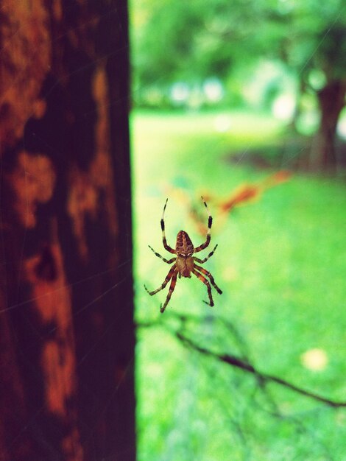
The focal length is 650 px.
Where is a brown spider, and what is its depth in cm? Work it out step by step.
Location: (185, 261)
Opposite edges: (163, 311), (202, 197)
Size in pixels = sqrt((202 - 163)^2 + (311 - 197)^2) = 120 px
True size: about 3.6 cm
Distance from the camera = focal length * true size / size in pixels = 650 * 3.6 / 120 = 19.5 cm
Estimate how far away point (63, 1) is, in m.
0.119
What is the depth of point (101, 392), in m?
0.145
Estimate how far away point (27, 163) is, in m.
0.121
